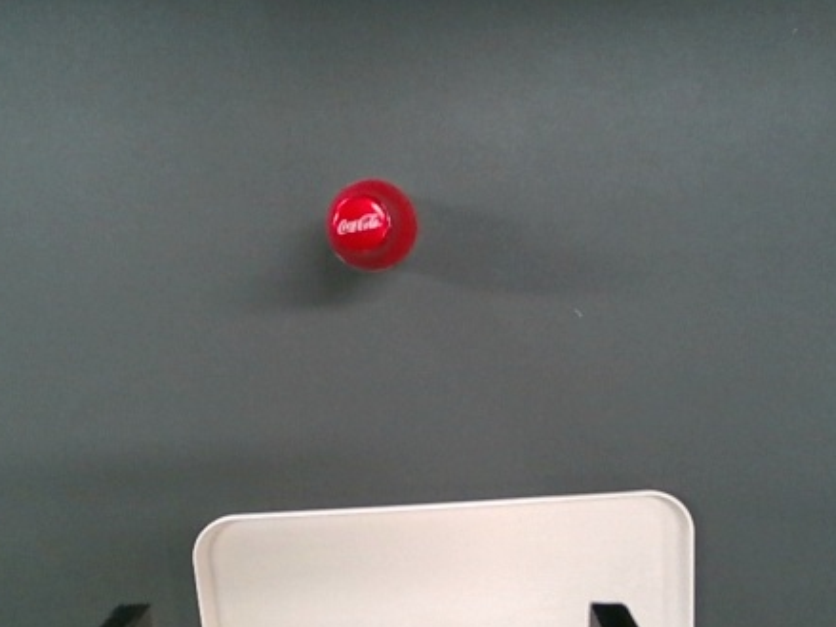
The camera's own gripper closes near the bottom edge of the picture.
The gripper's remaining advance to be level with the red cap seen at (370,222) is 214 millimeters.
